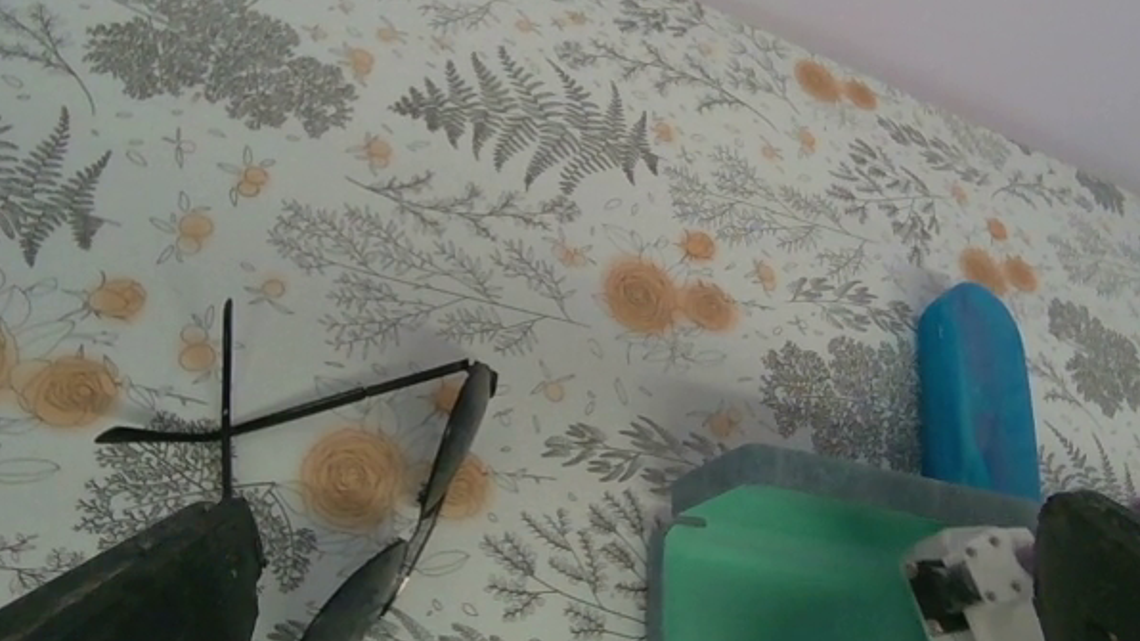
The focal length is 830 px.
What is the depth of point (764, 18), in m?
0.617
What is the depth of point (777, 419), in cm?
43.4
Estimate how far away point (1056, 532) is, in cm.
8.9
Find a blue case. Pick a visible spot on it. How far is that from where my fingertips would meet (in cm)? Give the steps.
Where the fingertips would meet: at (643, 542), depth ≈ 9.5 cm
Blue case: at (980, 454), depth ≈ 43.1 cm
Ahead = object depth - fingertip depth = 43.1 - 9.5 = 33.6 cm
Right of the fingertips ≈ 18.3 cm
Down from the fingertips ≈ 7.6 cm
Distance = √(ahead² + right² + down²) = √(33.6² + 18.3² + 7.6²) = 39.0 cm
